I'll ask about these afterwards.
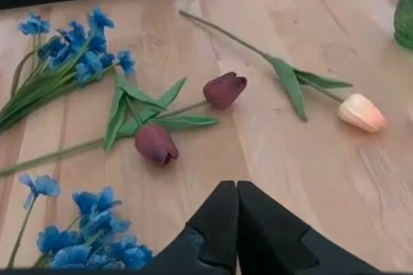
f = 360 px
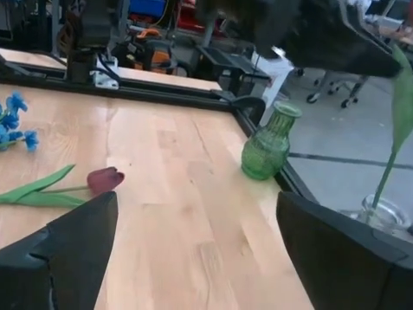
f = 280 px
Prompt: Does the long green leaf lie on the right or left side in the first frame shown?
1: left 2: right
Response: 2

